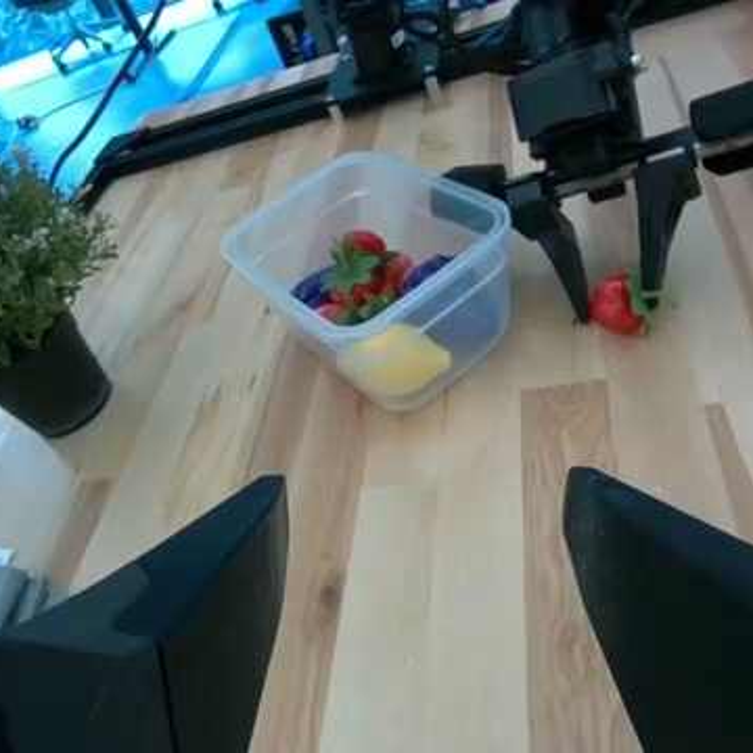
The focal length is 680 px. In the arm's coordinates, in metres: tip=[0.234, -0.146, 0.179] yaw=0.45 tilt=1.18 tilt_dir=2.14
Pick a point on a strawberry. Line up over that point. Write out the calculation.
Strawberry: at (620, 312)
Going straight down, the gripper lands: below the picture
Offset right in the picture: about 0.090 m
Offset up in the picture: about 0.232 m
Picture right, in the arm's axes = (cos(yaw), sin(yaw)) = (cos(0.45), sin(0.45)) = (0.900, 0.435)
Picture up, in the arm's axes = (-sin(yaw), cos(yaw)) = (-0.435, 0.900)
Move = offset right * picture right + offset up * picture up = 0.090 * (0.900, 0.435) + 0.232 * (-0.435, 0.900) = (-0.020, 0.248) m
Target = tip + move = (0.234, -0.146) + (-0.020, 0.248) = (0.214, 0.102) m
Distance to move = sqrt((-0.020)^2 + 0.248^2) = 0.249 m
Lined up before moving (within 0.02 m)? 0.249 >= 0.02, so no
